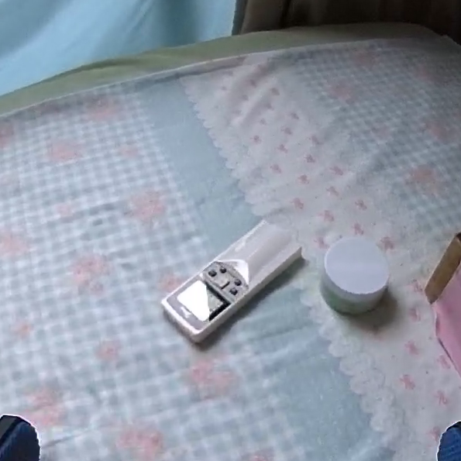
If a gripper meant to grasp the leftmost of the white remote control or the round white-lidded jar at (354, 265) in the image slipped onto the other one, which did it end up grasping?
the round white-lidded jar

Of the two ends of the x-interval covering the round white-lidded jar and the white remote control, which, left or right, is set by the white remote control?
left

